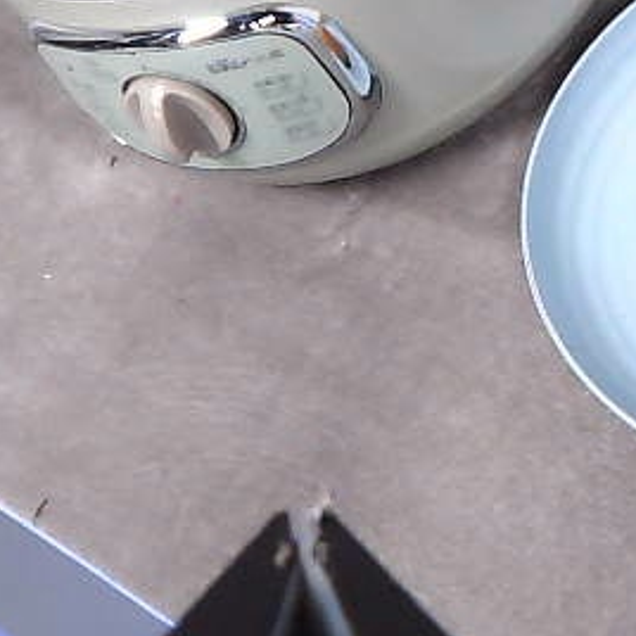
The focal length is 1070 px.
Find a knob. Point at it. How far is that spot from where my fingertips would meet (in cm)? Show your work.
Where the fingertips would meet: at (302, 540), depth ~ 13.4 cm
Knob: at (186, 122), depth ~ 35.7 cm
Forward = object depth - fingertip depth = 35.7 - 13.4 = 22.3 cm
Right of the fingertips ~ -3.9 cm
Down from the fingertips ~ -9.7 cm
Total distance = sqrt(forward**2 + right**2 + down**2) = sqrt(22.3**2 + (-3.9)**2 + (-9.7)**2) = 24.6 cm
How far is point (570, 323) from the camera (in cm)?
34.6
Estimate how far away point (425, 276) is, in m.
0.39
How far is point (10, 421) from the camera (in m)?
0.45
